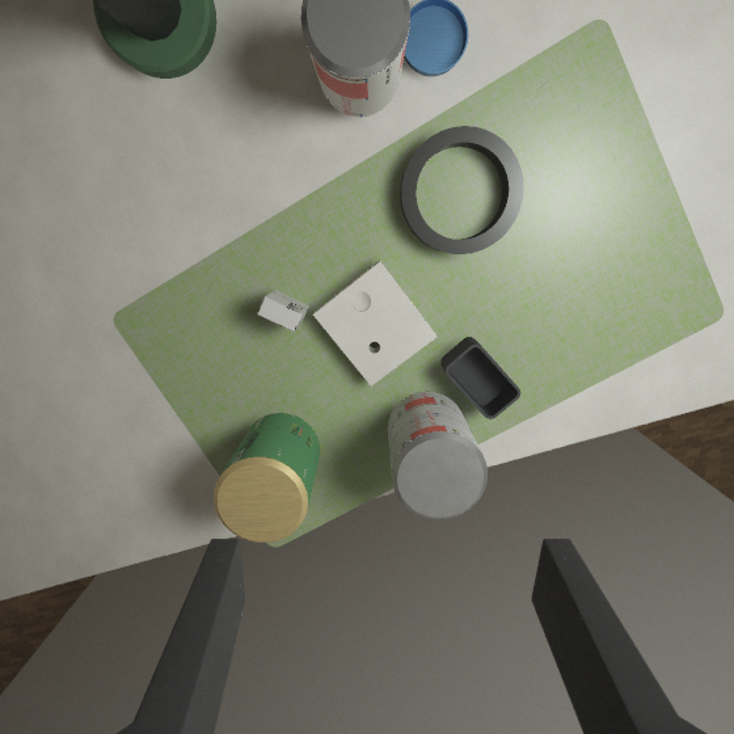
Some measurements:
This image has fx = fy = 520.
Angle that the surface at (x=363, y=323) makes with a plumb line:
90 degrees
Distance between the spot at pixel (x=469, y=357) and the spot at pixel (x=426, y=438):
0.123 meters
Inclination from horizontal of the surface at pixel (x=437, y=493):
0 degrees
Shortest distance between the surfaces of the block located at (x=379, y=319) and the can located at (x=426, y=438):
0.033 meters
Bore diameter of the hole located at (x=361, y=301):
0.018 meters
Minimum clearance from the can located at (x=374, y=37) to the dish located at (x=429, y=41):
0.004 meters
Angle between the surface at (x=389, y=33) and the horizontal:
0 degrees
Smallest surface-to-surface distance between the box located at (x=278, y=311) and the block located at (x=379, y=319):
0.007 meters
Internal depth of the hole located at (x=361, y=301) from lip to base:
0.004 meters
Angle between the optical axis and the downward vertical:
14 degrees
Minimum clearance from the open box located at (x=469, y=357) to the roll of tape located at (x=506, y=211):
0.076 meters
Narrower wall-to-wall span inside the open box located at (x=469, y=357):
0.034 meters
